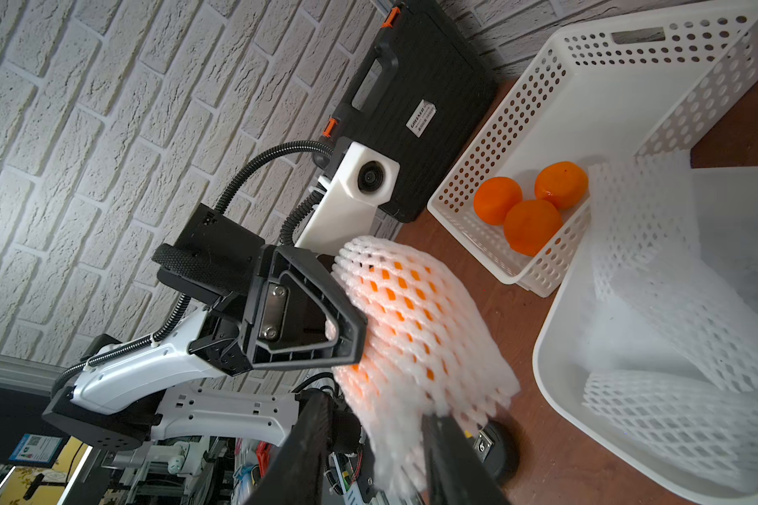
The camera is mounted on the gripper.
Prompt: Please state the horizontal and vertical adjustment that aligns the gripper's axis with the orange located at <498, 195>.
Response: 18.4 centimeters right, 4.0 centimeters down

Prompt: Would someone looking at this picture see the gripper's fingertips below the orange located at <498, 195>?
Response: yes

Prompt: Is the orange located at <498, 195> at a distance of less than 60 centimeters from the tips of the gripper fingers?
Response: yes

